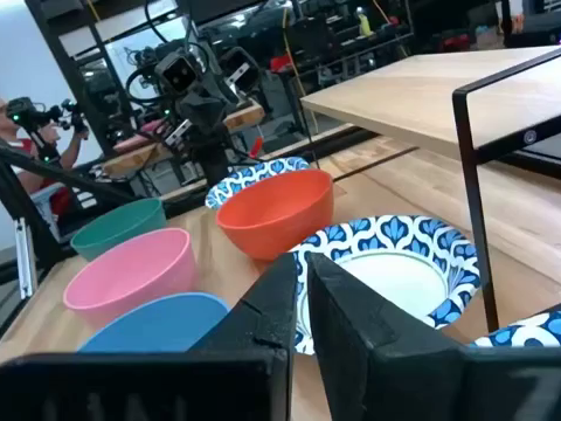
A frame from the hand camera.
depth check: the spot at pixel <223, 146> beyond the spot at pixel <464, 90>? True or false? true
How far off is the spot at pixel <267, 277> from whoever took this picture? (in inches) The depth is 3.4 in.
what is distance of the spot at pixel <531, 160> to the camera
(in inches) 18.3 in.
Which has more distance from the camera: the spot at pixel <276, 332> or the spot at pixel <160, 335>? The farther one is the spot at pixel <160, 335>.
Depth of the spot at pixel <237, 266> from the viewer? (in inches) 19.3 in from the camera.
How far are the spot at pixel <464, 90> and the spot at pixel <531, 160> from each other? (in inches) ~13.2 in
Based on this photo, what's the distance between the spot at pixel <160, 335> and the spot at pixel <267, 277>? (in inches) About 11.1 in apart.
